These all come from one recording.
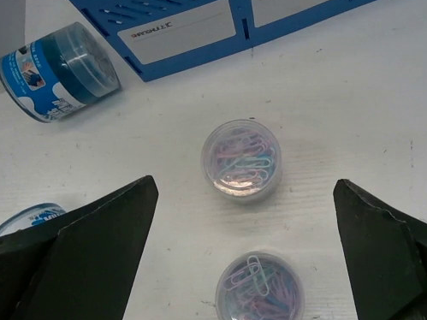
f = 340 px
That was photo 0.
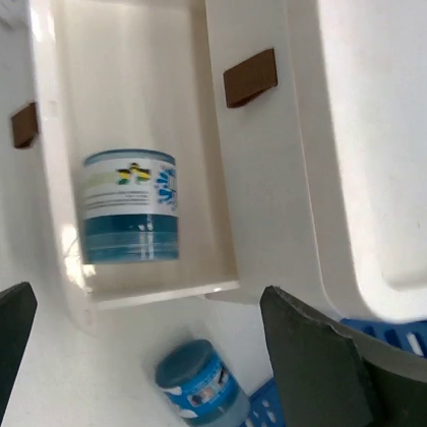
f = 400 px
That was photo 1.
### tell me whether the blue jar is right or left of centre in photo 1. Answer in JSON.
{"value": "left"}

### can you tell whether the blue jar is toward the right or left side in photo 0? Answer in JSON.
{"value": "left"}

